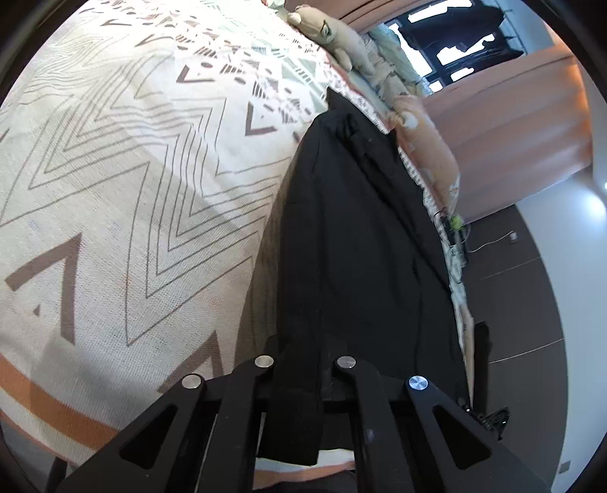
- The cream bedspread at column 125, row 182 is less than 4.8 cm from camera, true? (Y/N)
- N
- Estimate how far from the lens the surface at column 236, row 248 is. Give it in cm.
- approx. 13.2 cm
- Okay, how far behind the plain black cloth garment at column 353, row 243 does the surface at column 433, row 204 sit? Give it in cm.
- approx. 60.8 cm
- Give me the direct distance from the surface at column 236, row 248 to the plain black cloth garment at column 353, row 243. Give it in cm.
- approx. 13.0 cm
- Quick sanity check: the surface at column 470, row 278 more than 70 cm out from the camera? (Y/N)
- Y
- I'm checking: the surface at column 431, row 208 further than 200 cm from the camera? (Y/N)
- N
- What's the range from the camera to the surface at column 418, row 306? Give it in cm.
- approx. 31.7 cm
